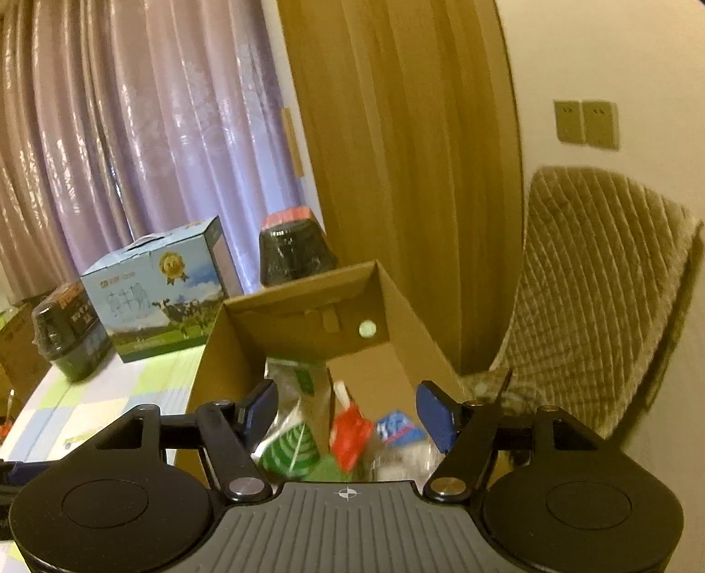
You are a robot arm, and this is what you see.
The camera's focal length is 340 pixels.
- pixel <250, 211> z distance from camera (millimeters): 1444
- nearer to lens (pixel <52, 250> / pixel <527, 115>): pixel <527, 115>
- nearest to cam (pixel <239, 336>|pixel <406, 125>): pixel <239, 336>
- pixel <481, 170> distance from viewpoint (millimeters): 736
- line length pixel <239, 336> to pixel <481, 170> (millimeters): 637
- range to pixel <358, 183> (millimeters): 698
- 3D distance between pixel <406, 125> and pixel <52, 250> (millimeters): 1725
